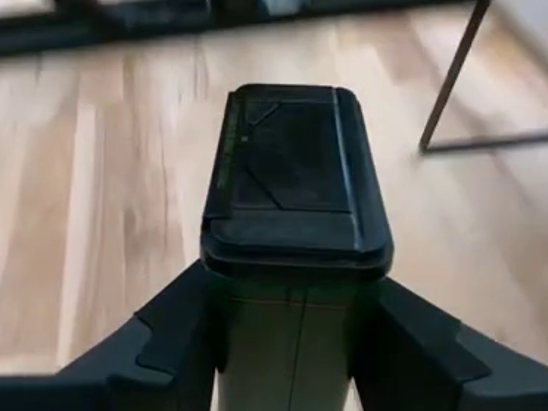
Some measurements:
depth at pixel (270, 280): 7.5 centimeters
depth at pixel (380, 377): 8.3 centimeters
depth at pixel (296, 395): 9.0 centimeters
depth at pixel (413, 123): 44.0 centimeters
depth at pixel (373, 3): 55.1 centimeters
